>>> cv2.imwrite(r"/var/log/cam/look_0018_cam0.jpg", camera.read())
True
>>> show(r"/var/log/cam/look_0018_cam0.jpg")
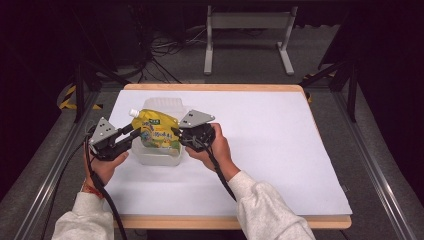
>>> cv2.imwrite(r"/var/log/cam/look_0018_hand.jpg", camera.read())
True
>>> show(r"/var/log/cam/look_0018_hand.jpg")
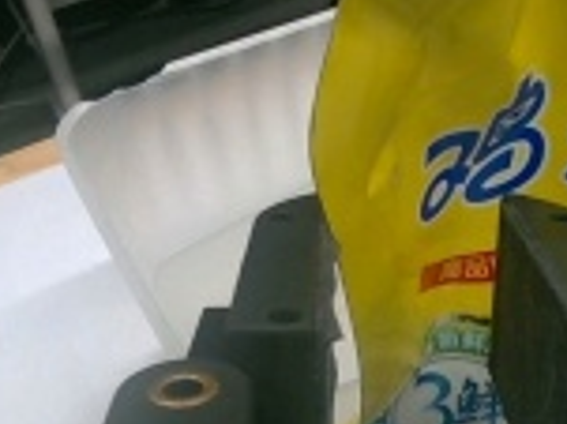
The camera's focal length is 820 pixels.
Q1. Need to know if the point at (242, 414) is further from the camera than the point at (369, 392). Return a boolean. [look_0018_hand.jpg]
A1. False

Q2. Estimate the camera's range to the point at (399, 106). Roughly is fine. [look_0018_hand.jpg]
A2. 9 cm.

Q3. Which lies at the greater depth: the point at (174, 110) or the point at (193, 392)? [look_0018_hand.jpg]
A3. The point at (174, 110).

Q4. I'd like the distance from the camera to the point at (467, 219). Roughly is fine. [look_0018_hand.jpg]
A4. 11 cm.

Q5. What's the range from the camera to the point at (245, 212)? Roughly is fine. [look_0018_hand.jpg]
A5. 30 cm.

